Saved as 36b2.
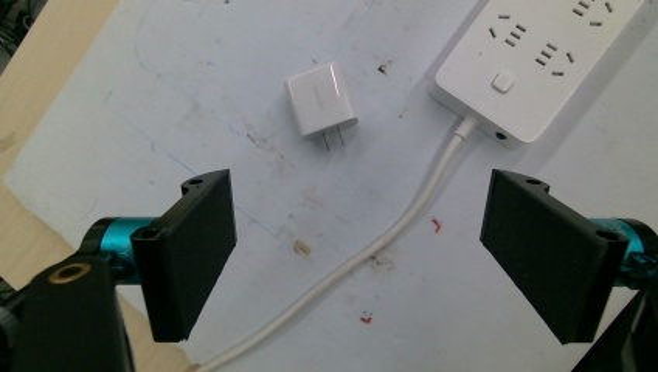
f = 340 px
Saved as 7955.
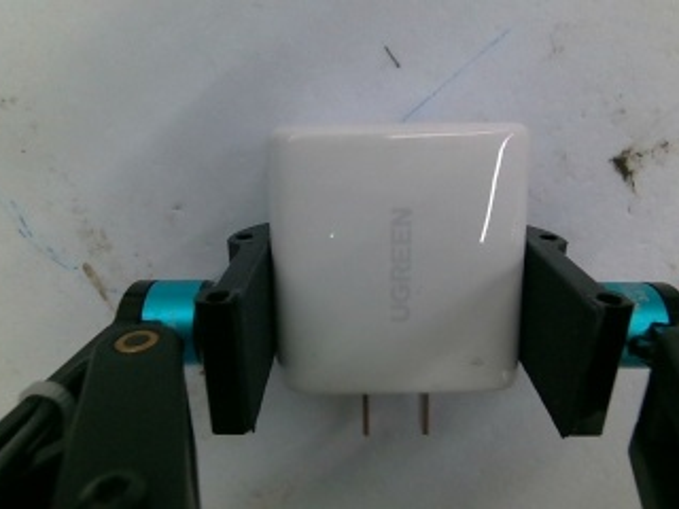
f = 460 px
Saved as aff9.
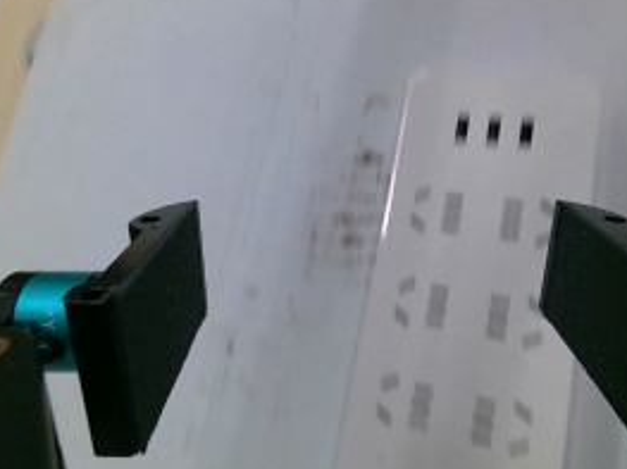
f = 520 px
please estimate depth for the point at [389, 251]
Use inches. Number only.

9.1

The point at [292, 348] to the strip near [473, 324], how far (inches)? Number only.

3.7

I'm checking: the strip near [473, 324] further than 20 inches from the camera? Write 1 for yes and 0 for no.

0

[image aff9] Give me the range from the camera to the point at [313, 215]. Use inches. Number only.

11.0

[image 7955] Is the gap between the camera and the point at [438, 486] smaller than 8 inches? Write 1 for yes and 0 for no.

1

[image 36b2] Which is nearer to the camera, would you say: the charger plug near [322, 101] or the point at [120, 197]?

charger plug near [322, 101]

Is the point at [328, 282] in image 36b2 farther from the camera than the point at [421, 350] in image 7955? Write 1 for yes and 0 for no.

1

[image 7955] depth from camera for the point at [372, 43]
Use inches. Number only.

3.8

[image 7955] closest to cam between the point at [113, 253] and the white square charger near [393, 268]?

white square charger near [393, 268]

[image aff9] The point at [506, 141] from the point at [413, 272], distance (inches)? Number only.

2.8

